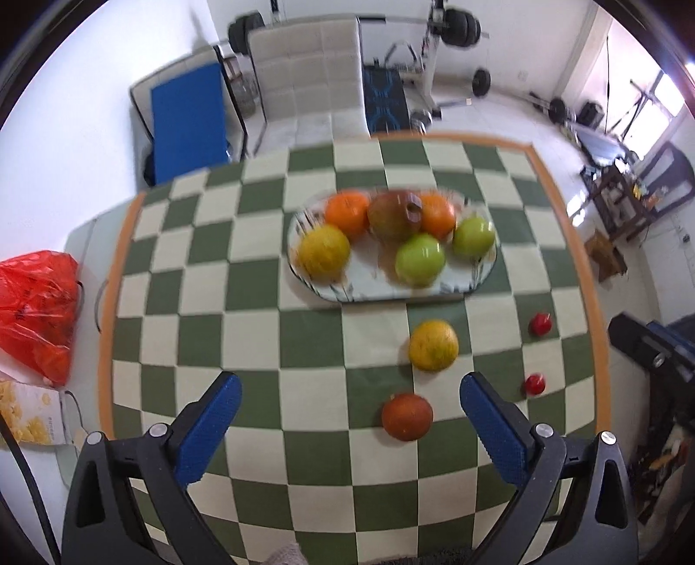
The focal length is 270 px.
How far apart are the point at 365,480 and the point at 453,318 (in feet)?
0.747

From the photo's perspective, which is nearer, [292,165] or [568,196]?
[292,165]

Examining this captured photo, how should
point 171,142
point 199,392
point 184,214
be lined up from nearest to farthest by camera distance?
point 199,392 → point 184,214 → point 171,142

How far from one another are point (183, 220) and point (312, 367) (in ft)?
1.086

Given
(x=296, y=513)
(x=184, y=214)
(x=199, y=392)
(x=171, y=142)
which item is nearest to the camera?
(x=296, y=513)

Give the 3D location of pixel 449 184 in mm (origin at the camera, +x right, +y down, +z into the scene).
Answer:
(162, -178, 382)

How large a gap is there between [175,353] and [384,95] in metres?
1.655

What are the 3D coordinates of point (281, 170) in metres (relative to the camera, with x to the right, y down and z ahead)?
(-0.112, -0.208, 0.401)

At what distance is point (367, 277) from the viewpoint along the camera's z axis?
32.9 cm

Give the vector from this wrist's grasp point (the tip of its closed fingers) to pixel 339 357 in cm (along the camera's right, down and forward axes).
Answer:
(-1.2, 3.9, 17.8)

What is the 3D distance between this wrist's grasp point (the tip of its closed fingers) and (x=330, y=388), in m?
0.184

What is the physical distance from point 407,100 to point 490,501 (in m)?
2.152

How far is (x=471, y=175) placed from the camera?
1.275 feet

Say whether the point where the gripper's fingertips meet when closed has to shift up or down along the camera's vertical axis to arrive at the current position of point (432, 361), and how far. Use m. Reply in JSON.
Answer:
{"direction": "down", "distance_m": 0.033}

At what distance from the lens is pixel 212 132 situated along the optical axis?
0.693m

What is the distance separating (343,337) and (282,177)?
273 millimetres

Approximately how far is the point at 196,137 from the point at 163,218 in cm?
53.3

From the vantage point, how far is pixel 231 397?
9.9cm

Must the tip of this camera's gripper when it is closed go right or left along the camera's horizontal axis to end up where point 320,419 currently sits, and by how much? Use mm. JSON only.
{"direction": "left", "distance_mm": 33}

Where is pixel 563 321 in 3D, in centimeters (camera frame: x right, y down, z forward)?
(32.6, 4.0, 30.8)

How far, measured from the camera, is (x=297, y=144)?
820 millimetres

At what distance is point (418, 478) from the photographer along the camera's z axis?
0.259 meters

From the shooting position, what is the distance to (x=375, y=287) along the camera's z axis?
0.320 m

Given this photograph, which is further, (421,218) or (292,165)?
(292,165)

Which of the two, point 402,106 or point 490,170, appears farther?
point 402,106

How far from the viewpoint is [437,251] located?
0.936 feet

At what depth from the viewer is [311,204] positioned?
34.3 cm
